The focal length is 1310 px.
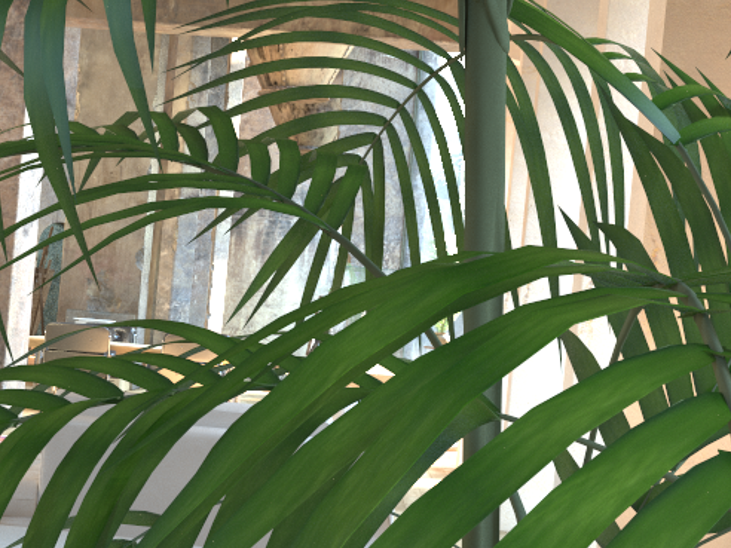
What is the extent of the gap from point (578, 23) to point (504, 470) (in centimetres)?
738

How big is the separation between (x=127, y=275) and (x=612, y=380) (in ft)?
56.2

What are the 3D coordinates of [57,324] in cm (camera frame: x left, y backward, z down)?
(294, -1226, 48)

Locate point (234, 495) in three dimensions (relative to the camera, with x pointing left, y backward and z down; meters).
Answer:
(0.05, -0.48, 0.08)

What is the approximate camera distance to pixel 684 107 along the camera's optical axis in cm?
88

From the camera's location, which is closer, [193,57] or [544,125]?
[544,125]

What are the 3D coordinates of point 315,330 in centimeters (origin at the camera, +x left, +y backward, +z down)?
(2, -42, 2)

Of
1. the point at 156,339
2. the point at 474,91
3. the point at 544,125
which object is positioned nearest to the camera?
the point at 474,91

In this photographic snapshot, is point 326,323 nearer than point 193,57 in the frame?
Yes

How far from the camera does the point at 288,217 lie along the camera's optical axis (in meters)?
23.7

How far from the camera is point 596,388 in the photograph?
0.35m

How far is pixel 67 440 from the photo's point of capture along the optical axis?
485 centimetres

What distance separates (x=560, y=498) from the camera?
0.31 metres

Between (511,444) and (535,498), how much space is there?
7185 mm

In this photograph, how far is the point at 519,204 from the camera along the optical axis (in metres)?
8.40

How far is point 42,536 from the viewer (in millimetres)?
465

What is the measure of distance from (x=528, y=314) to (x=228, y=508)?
0.16m

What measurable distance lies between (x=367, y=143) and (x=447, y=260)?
759 mm

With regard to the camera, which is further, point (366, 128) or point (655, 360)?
point (366, 128)

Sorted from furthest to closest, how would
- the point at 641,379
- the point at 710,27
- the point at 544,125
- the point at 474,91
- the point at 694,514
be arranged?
the point at 544,125, the point at 710,27, the point at 474,91, the point at 641,379, the point at 694,514

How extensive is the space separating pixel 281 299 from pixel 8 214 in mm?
13537

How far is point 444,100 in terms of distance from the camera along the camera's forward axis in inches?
1821

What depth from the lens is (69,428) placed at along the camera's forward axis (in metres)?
4.86
